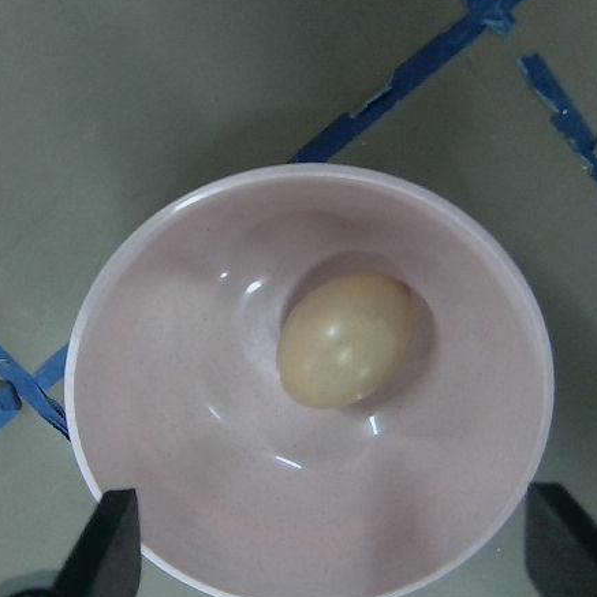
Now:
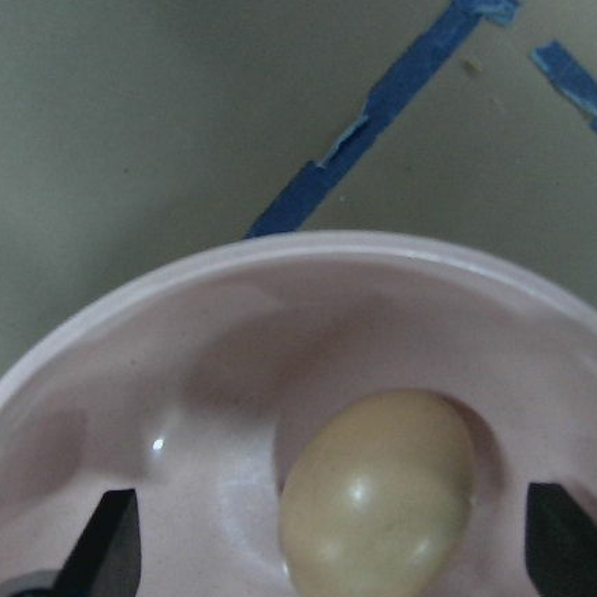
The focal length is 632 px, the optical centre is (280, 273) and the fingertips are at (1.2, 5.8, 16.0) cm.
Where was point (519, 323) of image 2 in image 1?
[463, 246]
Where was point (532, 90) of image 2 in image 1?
[513, 86]
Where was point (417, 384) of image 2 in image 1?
[391, 275]
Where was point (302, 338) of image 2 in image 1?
[320, 231]
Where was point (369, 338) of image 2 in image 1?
[365, 239]
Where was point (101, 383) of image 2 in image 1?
[188, 236]
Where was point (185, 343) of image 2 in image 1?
[243, 223]
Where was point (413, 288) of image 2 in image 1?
[397, 212]
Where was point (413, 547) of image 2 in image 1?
[361, 370]
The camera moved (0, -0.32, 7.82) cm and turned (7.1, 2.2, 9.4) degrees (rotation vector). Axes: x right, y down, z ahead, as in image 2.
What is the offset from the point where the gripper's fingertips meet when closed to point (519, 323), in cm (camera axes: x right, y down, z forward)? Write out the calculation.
Match in image 1: (463, 246)
Lens distortion: small
Corrected for the turn = (463, 246) rotated by (-7.1, -2.2, -9.4) degrees = (437, 297)
Disparity in x = 437 − 519 = -82 px
Pixels from centre = 437 − 280 = 157 px
Depth = (focal length × move right − pixels from centre × move ahead) ÷ disparity = (632 × 0 − 157 × 7.82) ÷ (-82) = (0 − 1227.74) ÷ (-82) = -1227.74 ÷ (-82) = 15.0 cm
Right of the camera = (x − centre x) × depth ÷ focal length = (519 − 280) × 15.0 ÷ 632 = 5.7 cm
Down from the camera = (y − centre y) × depth ÷ focal length = (323 − 273) × 15.0 ÷ 632 = 1.2 cm
From the fingertips = (right, down, depth) − fingertips = (5.7, 1.2, 15.0) − (1.2, 5.8, 16.0) = (4.5, -4.6, -1.0) cm
Between the fingers? no
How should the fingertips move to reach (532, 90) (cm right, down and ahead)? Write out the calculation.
Match in image 1: (513, 86)
Lens distortion: small
Corrected for the turn = (513, 86) rotated by (-7.1, -2.2, -9.4) degrees = (453, 138)
Disparity in x = 453 − 532 = -79 px
Pixels from centre = 453 − 280 = 173 px
Depth = (focal length × move right − pixels from centre × move ahead) ÷ disparity = (632 × 0 − 173 × 7.82) ÷ (-79) = (0 − 1352.86) ÷ (-79) = -1352.86 ÷ (-79) = 17.1 cm
Right of the camera = (x − centre x) × depth ÷ focal length = (532 − 280) × 17.1 ÷ 632 = 6.8 cm
Down from the camera = (y − centre y) × depth ÷ focal length = (90 − 273) × 17.1 ÷ 632 = -5.0 cm
From the fingertips = (right, down, depth) − fingertips = (6.8, -5.0, 17.1) − (1.2, 5.8, 16.0) = (5.6, -10.8, 1.1) cm
Between the fingers? no
